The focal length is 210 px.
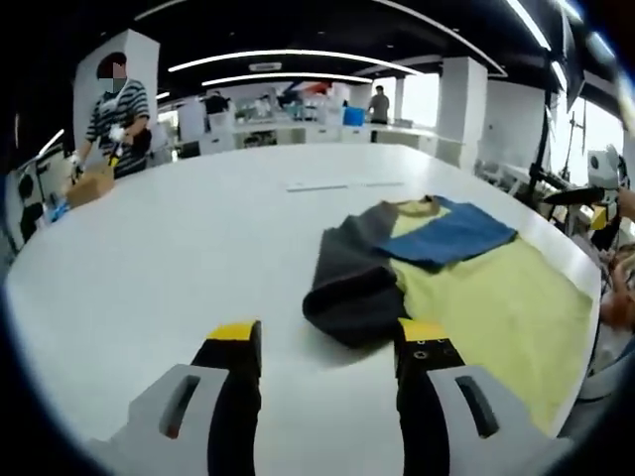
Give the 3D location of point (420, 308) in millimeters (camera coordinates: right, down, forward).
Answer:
(88, 70, 175)

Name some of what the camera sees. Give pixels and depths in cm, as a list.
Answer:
- white table (180,249): 26.0 cm

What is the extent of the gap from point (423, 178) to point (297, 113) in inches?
201.81

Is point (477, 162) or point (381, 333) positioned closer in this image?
point (381, 333)

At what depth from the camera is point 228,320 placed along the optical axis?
0.566 feet

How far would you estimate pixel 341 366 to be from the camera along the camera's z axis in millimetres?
142

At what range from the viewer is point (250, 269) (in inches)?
9.15

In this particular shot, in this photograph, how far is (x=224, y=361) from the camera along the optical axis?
0.066 meters

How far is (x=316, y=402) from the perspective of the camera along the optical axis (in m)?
0.115

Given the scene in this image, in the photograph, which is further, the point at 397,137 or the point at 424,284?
the point at 397,137

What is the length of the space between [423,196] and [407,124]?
4.250 m

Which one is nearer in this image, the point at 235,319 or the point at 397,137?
the point at 235,319

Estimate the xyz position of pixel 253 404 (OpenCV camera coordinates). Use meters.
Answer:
(-0.031, 0.072, 0.064)

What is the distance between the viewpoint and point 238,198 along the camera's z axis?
0.401 meters

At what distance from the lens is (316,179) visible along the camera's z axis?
19.12 inches

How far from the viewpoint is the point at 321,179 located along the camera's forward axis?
48.7cm

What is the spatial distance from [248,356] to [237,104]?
6318mm

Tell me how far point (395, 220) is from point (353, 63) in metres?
6.254
